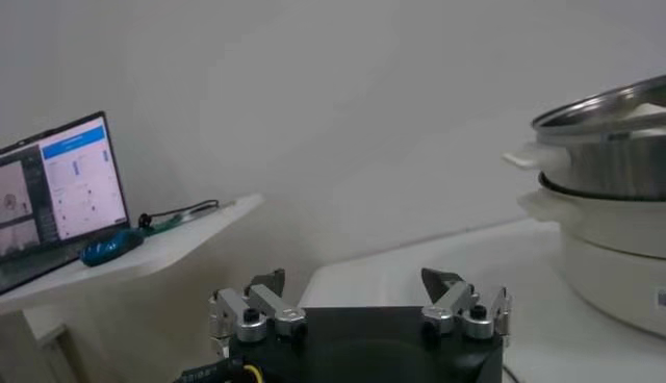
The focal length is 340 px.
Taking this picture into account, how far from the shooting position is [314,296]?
649mm

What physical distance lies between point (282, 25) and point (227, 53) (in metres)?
0.14

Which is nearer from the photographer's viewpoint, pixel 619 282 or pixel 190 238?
pixel 619 282

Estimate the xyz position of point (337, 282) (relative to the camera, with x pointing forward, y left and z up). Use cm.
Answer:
(67.3, -0.9, -16.7)

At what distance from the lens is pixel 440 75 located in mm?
671

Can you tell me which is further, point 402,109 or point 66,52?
point 66,52

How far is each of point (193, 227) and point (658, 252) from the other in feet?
1.84

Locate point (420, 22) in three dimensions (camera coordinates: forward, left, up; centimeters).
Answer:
(65.6, -16.9, 33.5)

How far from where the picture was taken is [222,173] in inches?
31.93

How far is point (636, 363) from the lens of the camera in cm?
30.8

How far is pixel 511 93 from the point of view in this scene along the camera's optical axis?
0.66 m

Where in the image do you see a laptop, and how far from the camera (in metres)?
(52, 197), 0.731 metres

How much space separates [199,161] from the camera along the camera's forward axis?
815mm

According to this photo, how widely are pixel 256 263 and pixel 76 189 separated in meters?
0.42

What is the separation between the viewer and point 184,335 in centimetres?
95.0

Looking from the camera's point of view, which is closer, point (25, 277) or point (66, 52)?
point (25, 277)

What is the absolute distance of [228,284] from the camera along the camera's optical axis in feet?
2.90

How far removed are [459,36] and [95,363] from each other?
4.370ft
